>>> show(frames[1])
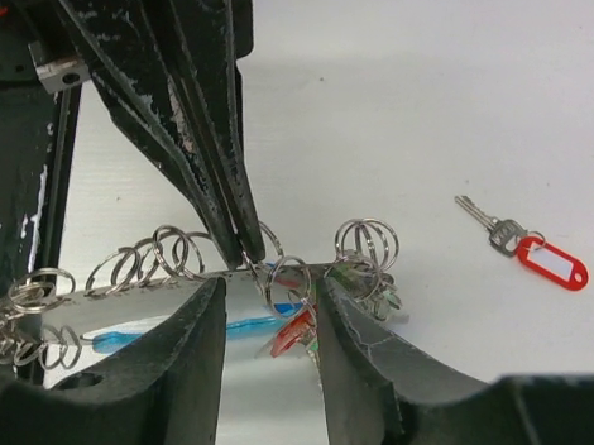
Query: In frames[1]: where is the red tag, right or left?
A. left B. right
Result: B
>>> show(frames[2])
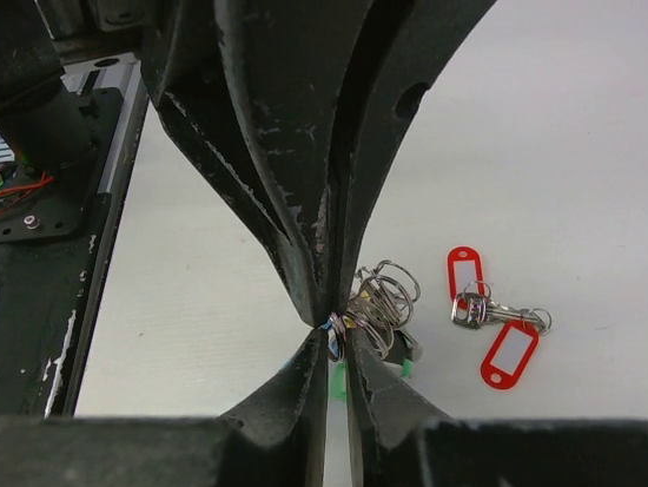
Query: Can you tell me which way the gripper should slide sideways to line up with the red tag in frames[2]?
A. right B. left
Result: A
